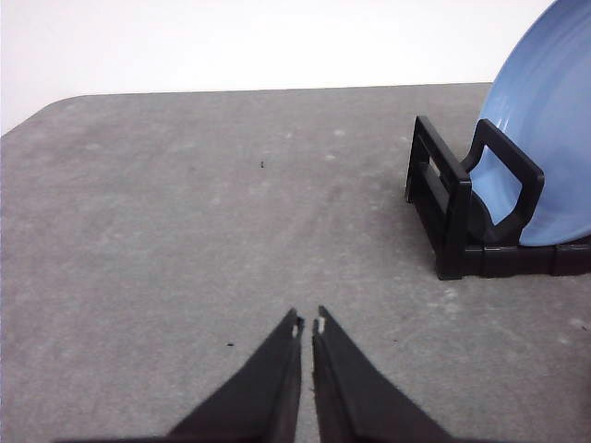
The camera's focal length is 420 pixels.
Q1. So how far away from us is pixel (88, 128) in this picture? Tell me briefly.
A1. 57.2 centimeters, roughly.

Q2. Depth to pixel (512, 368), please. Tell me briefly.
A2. 23.9 centimeters or so.

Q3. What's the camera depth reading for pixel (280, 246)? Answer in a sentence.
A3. It's about 33.9 centimeters away.

